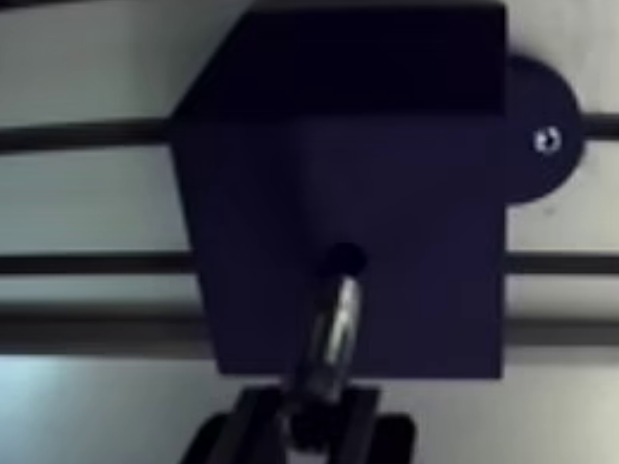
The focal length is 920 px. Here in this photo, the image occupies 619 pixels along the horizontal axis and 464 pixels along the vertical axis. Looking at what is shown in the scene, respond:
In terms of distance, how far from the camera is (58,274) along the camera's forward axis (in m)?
0.32

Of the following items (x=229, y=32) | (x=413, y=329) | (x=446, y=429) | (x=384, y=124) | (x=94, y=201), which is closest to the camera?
(x=384, y=124)

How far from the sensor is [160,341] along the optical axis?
32.2 cm

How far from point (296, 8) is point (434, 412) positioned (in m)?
0.15

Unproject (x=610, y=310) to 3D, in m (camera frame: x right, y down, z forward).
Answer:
(0.100, 0.026, 0.292)

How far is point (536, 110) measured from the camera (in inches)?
9.74

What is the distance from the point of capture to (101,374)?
33.0 cm

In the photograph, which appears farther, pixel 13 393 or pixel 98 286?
pixel 13 393

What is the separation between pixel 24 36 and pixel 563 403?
0.22 metres

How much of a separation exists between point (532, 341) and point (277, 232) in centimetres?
12.5

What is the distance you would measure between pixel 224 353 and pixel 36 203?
4.34 inches

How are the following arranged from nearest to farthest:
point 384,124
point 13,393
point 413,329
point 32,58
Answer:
point 384,124
point 413,329
point 32,58
point 13,393

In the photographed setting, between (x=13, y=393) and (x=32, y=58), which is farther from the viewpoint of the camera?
(x=13, y=393)

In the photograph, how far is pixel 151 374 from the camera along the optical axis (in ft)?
1.07

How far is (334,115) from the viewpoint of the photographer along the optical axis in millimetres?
195

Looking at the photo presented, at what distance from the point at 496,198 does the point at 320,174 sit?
39 mm

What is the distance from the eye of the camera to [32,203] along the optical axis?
30.6cm

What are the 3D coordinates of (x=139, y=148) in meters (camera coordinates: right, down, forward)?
(-0.054, -0.027, 0.287)

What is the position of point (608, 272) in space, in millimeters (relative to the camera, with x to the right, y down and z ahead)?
(97, 12, 285)

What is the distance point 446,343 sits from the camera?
221 mm

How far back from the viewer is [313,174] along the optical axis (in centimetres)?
20.2

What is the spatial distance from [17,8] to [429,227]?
150 mm

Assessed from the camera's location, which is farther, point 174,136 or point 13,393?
point 13,393
